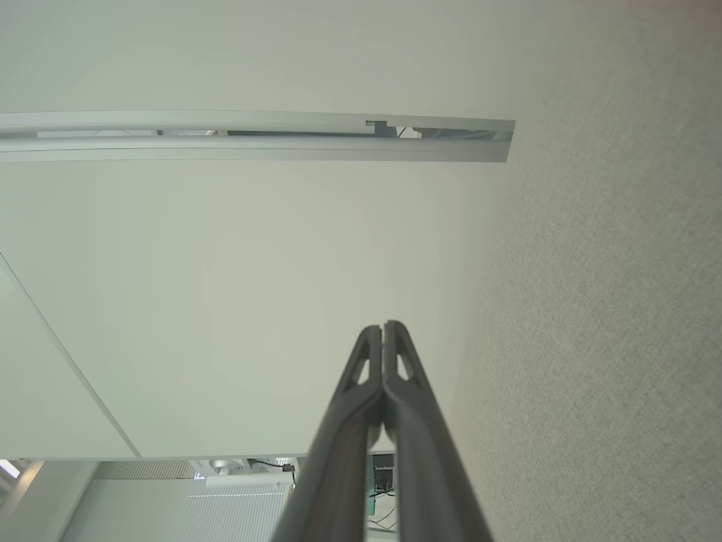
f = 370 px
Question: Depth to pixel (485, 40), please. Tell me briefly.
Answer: Looks like 568 millimeters.

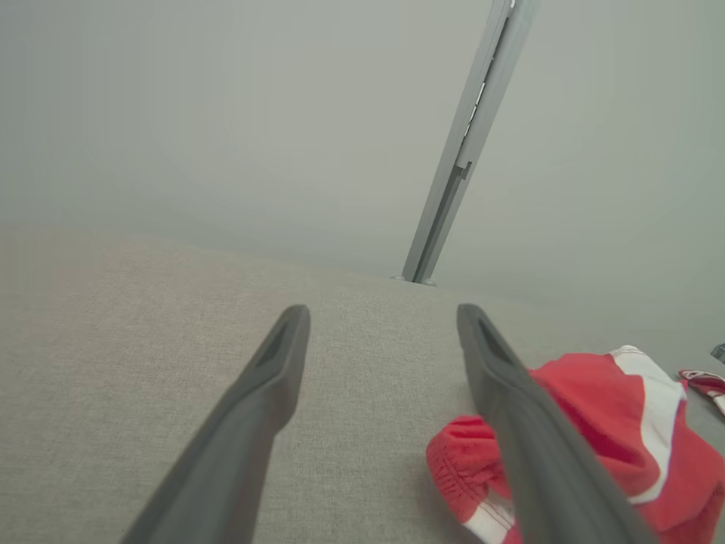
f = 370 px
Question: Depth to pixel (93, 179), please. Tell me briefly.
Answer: Looks like 632 millimeters.

